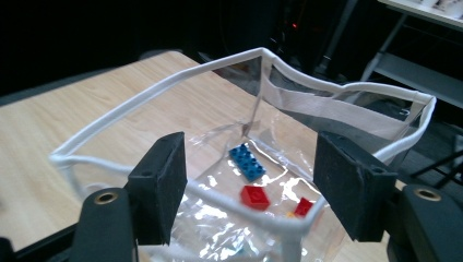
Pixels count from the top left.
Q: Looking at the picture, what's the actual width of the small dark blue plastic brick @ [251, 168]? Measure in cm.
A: Approximately 2.8 cm.
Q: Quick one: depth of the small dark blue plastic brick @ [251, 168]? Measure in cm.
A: 37.7 cm from the camera.
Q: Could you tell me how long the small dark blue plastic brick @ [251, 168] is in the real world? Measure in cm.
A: I'd say 6.2 cm.
